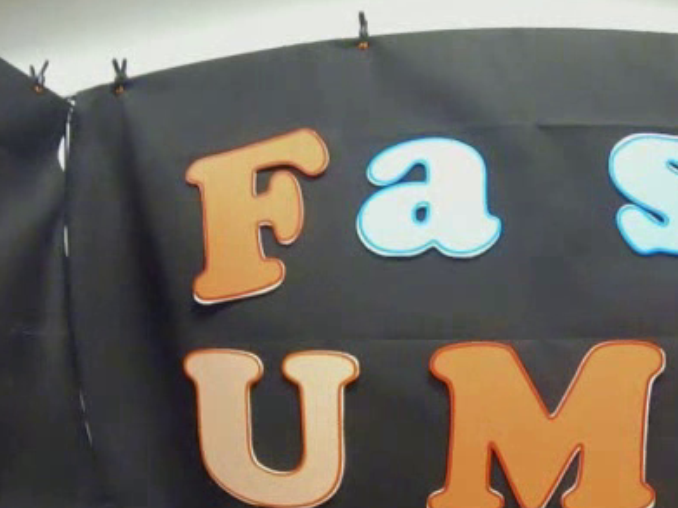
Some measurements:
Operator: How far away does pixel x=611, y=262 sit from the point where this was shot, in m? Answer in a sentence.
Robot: It's about 0.764 metres away.
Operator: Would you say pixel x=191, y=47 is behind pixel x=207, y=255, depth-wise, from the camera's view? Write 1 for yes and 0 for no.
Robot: 1
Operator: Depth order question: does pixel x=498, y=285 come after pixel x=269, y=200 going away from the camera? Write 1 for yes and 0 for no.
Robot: 0
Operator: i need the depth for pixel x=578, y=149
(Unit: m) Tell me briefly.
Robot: 0.832 metres from the camera.
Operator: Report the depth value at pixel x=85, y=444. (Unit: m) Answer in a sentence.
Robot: I'd say 0.879 metres.
